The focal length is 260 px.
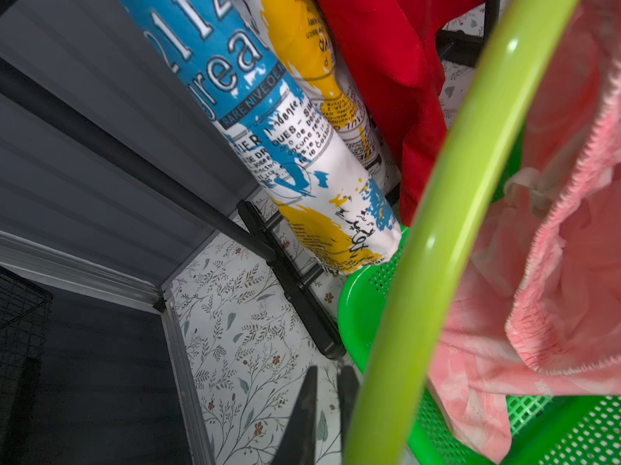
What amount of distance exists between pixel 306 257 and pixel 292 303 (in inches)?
3.68

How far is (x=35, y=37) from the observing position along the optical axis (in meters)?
0.387

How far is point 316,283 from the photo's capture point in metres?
0.457

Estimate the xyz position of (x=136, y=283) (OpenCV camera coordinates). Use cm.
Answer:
(-41.7, 11.4, 66.0)

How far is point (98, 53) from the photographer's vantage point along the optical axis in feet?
1.391

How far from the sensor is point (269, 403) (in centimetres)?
40.4

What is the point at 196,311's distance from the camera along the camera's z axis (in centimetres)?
56.7

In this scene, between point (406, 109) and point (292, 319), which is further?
point (292, 319)

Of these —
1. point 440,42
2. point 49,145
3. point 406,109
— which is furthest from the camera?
point 440,42

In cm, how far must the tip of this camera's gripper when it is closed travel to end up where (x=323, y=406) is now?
32.3

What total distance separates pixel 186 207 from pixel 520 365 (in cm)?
40.0

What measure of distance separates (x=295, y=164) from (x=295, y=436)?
0.431 ft

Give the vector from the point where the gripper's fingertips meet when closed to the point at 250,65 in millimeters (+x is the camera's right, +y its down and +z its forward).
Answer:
(-35, -126, 33)

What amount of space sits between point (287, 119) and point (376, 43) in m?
0.084

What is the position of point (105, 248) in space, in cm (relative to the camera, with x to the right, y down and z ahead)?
(-43.5, 3.3, 58.9)

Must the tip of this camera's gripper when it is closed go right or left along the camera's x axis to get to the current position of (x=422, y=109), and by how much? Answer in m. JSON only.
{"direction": "right", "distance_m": 0.082}

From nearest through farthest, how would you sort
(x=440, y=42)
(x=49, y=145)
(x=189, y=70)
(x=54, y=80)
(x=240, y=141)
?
(x=189, y=70) → (x=240, y=141) → (x=54, y=80) → (x=49, y=145) → (x=440, y=42)

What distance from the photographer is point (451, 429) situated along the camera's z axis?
256 millimetres

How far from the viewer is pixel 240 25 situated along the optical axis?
0.121m

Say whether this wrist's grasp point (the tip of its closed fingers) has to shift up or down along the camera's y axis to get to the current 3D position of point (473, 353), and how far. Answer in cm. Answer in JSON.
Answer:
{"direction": "down", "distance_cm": 6.7}

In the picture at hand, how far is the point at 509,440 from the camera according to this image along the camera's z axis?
0.242 m

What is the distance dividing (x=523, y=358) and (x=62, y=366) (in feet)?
2.029

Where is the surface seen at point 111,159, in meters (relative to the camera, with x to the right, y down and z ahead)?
(-0.199, -0.069, 0.277)

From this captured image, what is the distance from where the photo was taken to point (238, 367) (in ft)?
1.502

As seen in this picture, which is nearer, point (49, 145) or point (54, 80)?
point (54, 80)

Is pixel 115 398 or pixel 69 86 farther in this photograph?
pixel 115 398

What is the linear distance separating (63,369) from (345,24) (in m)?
0.586
